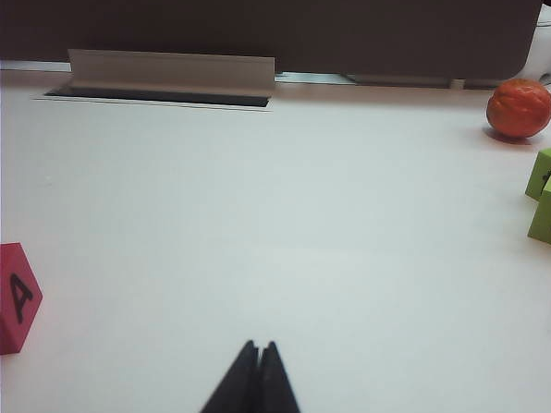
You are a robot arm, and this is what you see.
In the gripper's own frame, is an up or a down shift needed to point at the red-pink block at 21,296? down
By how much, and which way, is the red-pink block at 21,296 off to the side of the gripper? left: 0.176 metres
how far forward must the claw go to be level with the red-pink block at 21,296 0.134 metres
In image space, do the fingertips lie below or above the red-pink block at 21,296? below
